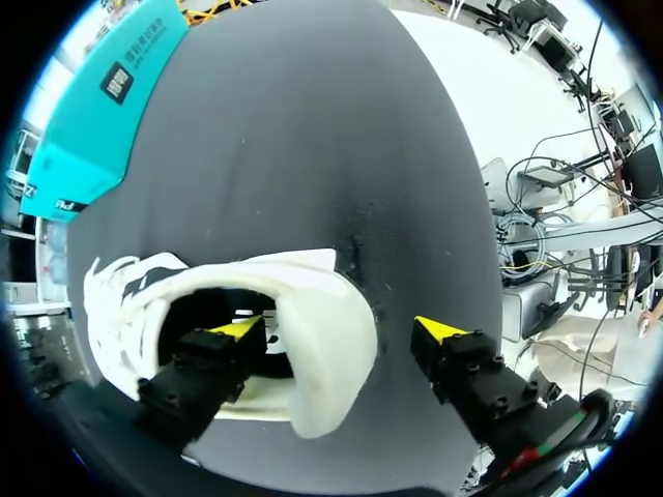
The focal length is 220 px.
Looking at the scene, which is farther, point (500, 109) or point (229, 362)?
point (500, 109)

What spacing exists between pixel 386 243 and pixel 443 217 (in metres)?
0.057

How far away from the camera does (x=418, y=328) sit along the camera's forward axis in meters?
0.095

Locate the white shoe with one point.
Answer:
[312, 281]

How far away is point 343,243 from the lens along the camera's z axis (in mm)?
167

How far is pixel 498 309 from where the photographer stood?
0.538 ft

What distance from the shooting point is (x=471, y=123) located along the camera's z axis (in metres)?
1.013

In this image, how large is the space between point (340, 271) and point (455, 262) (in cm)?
9.9

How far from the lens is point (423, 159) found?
0.175 m

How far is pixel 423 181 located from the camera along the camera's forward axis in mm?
173

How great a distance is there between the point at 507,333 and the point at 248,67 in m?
1.122

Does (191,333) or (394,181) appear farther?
(394,181)

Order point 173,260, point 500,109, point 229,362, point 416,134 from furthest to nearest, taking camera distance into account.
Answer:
point 500,109 > point 416,134 > point 173,260 > point 229,362

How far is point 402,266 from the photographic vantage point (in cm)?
16.6

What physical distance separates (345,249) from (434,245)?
0.244 feet

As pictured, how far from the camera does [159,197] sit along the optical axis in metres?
0.169

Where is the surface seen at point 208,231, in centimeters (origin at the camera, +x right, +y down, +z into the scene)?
(-11.0, -1.1, 16.7)

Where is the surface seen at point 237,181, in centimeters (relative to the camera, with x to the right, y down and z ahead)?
(-8.5, -5.4, 17.1)
